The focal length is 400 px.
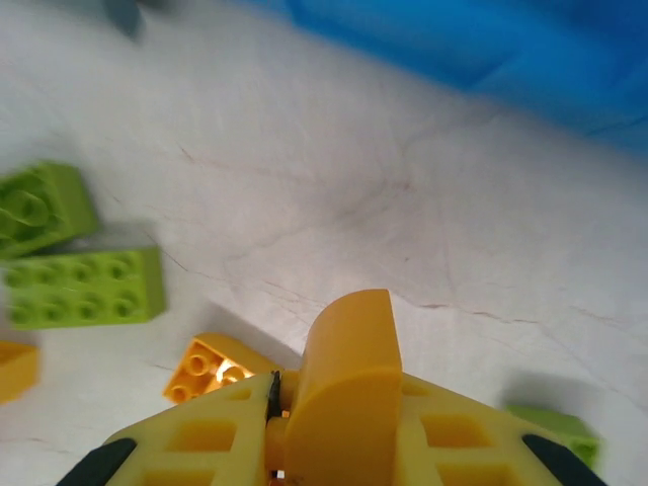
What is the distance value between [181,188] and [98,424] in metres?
0.125

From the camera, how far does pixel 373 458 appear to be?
0.225 ft

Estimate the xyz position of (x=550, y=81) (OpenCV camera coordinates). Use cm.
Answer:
(6.4, -4.5, 10.9)

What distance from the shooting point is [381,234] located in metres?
0.174

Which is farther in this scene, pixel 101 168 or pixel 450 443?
pixel 101 168

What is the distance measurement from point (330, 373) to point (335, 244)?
0.112 metres

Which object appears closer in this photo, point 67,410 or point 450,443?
point 450,443

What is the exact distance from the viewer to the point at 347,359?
0.221ft

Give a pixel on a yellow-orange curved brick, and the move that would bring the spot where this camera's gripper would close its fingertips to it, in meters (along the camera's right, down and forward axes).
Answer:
(344, 370), offset (0.003, -0.014, -0.028)

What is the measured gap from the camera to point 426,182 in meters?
0.170

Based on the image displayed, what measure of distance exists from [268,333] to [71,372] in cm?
10.2

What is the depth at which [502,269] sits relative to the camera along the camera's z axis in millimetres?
172

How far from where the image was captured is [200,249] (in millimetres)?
182

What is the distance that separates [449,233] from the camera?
172 mm

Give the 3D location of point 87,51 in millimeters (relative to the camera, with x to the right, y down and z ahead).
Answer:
(-104, -86, 176)

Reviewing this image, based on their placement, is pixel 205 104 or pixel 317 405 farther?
pixel 205 104

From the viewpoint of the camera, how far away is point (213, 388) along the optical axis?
16.8 centimetres

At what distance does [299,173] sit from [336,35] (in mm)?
56
